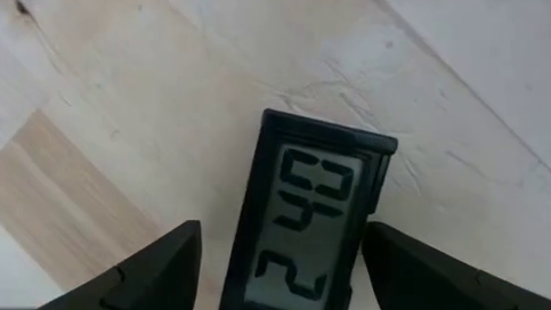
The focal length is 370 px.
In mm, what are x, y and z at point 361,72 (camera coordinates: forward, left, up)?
(96, -21, 21)

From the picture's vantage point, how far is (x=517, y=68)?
3.76 inches

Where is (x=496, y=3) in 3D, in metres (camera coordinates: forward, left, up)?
(0.095, -0.053, 0.036)

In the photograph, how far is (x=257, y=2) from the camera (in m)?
0.095

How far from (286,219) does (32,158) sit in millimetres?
71

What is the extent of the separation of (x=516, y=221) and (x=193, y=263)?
8.3 cm

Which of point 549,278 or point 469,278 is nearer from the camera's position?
point 469,278

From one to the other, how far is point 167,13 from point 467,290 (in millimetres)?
91

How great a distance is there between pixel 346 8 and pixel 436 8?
0.022m

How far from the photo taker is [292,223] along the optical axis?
0.306 ft

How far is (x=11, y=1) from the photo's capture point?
9.5 centimetres

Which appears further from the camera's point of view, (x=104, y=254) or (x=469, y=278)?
(x=104, y=254)

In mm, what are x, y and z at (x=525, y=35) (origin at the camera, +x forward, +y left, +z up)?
(95, -60, 29)

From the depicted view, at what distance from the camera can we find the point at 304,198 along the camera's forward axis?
0.093 meters

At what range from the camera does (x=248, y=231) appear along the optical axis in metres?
0.094

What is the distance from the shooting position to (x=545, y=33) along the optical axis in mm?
95

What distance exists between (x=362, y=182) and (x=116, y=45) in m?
0.072

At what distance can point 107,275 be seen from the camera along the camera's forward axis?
0.223ft

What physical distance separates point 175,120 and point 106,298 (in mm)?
50

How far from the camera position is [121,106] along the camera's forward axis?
96mm
